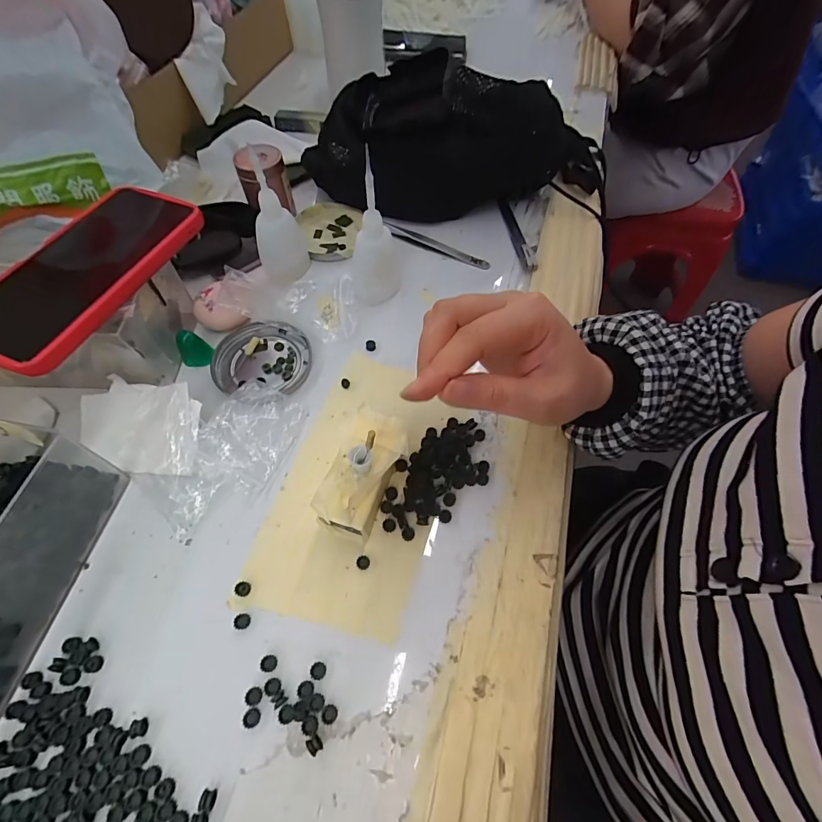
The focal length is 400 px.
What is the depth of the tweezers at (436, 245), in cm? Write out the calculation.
Opposite edges: (385, 224), (490, 268)
Real size across the view: about 11.4 cm
Apparent size = sqrt((490 - 385)^2 + (268 - 224)^2) = 114 px
Depth = focal length * real size / apparent size = 400 * 11.4 / 114 = 40.0 cm
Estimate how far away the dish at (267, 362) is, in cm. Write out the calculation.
Opposite edges: (210, 361), (312, 360)
Real size across the view: about 8.5 cm
Apparent size = sqrt((312 - 210)^2 + (361 - 360)^2) = 102 px
Depth = focal length * real size / apparent size = 400 * 8.5 / 102 = 33.3 cm
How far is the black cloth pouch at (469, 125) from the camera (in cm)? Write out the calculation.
Opposite edges: (302, 165), (564, 116)
Real size across the view: about 26.6 cm
Apparent size = sqrt((564 - 302)^2 + (165 - 116)^2) = 267 px
Depth = focal length * real size / apparent size = 400 * 26.6 / 267 = 39.9 cm
